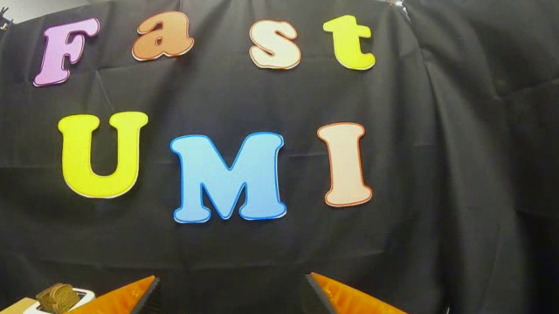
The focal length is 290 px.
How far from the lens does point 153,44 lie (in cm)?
91.6

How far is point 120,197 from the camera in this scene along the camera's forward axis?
2.627 ft

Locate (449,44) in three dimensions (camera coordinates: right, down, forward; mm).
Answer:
(747, -534, 949)

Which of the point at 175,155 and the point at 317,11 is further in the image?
the point at 317,11

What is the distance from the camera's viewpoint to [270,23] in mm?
1059

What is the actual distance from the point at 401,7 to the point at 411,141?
878 millimetres

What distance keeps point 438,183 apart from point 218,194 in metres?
0.813

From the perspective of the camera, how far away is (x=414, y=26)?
3.764 ft

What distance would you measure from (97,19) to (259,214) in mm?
1055

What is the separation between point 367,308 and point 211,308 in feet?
2.851

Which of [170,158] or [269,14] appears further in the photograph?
[269,14]

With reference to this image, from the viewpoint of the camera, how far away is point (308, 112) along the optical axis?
38.61 inches

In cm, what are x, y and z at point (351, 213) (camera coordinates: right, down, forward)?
(24.9, 21.3, 92.1)

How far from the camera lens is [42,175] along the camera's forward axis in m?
0.704

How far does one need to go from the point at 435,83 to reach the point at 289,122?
0.674 metres

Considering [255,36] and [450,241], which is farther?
[255,36]

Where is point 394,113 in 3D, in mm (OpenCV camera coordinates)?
(455, -189, 1032)

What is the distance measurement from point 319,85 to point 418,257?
2.667 feet

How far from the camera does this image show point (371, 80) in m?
1.063

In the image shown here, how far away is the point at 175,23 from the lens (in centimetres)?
95.9

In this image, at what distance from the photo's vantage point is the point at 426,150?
0.993 m
